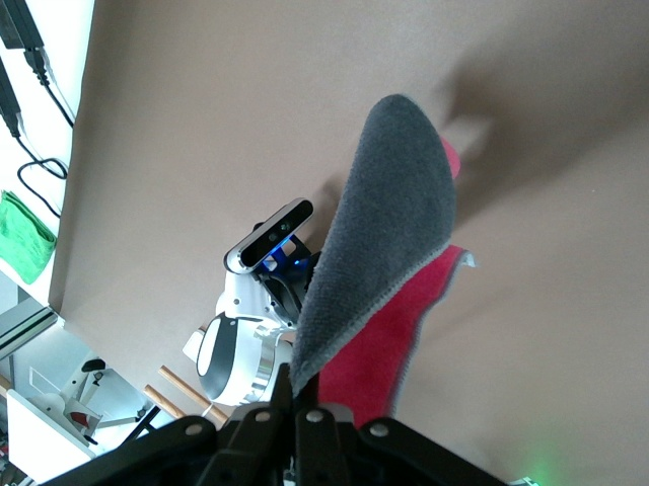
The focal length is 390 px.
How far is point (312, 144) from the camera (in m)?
0.473
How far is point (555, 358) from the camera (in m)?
0.485
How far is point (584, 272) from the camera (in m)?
0.416
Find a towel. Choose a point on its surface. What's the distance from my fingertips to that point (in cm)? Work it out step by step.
Where the fingertips would meet: at (301, 387), depth: about 16.4 cm
Towel: at (395, 215), depth: about 17.0 cm
Ahead = object depth - fingertip depth = 17.0 - 16.4 = 0.6 cm
Right of the fingertips: about 4.1 cm
Down from the fingertips: about -7.2 cm
Straight-line distance = sqrt(ahead^2 + right^2 + down^2) = sqrt(0.6^2 + 4.1^2 + (-7.2)^2) = 8.3 cm
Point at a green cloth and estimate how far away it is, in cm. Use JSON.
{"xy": [27, 242], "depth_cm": 90.6}
